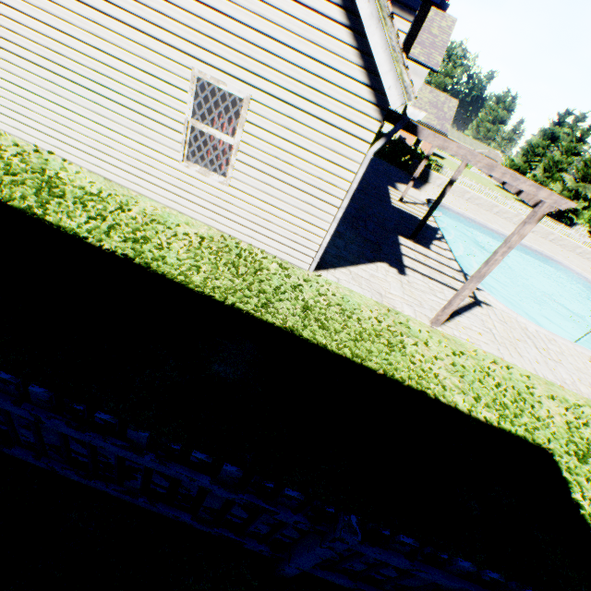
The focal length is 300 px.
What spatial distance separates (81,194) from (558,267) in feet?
83.8

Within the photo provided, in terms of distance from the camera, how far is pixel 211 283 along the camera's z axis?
4.93 m

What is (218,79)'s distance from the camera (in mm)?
4766

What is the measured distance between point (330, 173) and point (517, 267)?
2089cm

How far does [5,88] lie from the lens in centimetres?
556

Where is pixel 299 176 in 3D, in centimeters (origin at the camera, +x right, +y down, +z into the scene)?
(8, -215, 535)

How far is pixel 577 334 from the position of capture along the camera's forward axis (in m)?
17.4

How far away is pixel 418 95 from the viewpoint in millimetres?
45094

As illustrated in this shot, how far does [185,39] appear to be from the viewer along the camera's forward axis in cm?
457

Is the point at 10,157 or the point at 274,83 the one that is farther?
the point at 10,157

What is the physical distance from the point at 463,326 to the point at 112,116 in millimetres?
8670

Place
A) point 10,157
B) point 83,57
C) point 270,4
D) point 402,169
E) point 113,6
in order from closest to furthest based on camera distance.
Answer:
point 270,4 → point 113,6 → point 83,57 → point 10,157 → point 402,169

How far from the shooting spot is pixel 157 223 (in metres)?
5.63

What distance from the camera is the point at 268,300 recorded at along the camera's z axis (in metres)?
5.05

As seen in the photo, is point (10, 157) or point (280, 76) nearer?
point (280, 76)

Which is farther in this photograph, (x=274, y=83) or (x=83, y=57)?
(x=83, y=57)

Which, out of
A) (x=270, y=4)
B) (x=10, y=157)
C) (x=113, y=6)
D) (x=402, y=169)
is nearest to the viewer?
(x=270, y=4)

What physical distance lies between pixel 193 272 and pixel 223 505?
11.1 ft

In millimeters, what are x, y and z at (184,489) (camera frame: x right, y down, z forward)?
(-798, 1394, 2119)

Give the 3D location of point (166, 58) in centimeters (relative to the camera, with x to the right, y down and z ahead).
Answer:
(-208, -382, 477)

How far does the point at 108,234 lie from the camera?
15.6ft

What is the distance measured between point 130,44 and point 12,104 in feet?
9.78

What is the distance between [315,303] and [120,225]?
3682 mm
